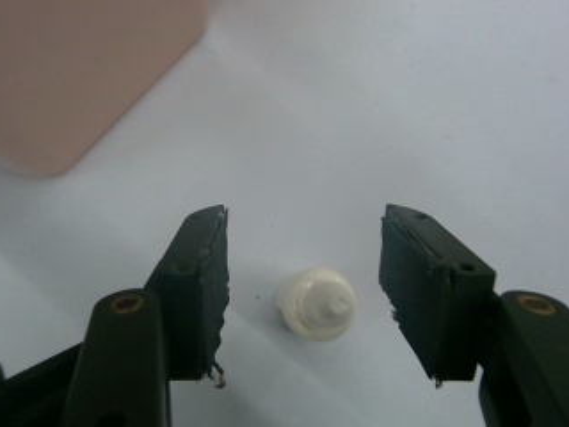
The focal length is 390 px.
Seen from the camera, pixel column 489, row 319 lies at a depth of 7.2 cm.
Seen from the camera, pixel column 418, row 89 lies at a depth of 24.3 cm.
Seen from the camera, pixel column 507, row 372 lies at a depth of 6.6 cm.
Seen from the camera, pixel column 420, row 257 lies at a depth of 8.2 cm.
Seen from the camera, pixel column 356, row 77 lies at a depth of 24.1 cm.
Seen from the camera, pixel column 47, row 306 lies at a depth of 19.9 cm.
